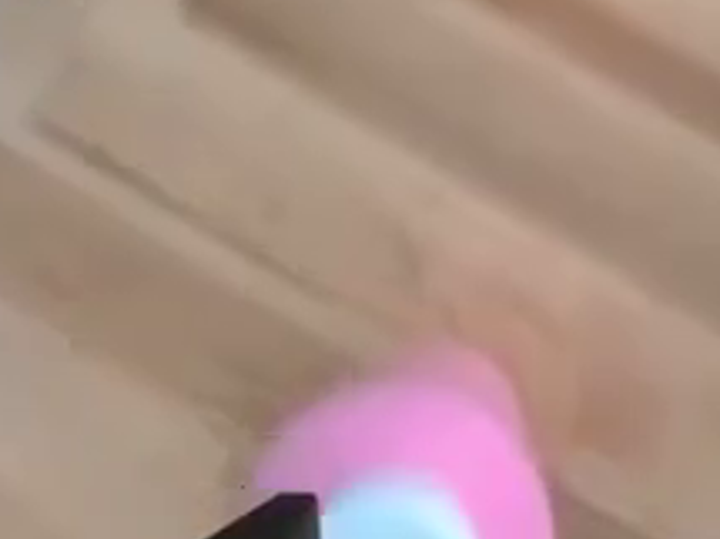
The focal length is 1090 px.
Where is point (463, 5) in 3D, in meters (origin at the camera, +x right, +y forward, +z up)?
(0.029, 0.301, 0.072)

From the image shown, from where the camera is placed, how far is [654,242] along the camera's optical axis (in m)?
0.293

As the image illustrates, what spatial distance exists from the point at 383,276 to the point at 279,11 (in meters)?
0.078

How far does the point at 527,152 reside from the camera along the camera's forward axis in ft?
0.976

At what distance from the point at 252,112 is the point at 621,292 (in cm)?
11.3

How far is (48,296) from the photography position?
1.022ft

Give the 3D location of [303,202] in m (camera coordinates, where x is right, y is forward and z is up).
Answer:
(-0.015, 0.304, 0.018)

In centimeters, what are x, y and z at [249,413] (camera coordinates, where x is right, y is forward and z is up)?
(-3.0, 30.4, -4.0)

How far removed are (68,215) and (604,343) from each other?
0.152 meters

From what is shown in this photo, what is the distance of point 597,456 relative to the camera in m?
0.293

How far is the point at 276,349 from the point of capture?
30.4 cm

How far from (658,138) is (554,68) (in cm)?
3.4

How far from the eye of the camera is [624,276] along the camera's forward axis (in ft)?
0.963

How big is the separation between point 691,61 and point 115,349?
17.7cm

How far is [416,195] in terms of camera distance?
301 mm

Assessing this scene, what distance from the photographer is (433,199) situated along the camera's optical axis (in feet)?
0.985

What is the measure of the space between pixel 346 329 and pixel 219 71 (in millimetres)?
79

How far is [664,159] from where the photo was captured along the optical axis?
0.293 meters
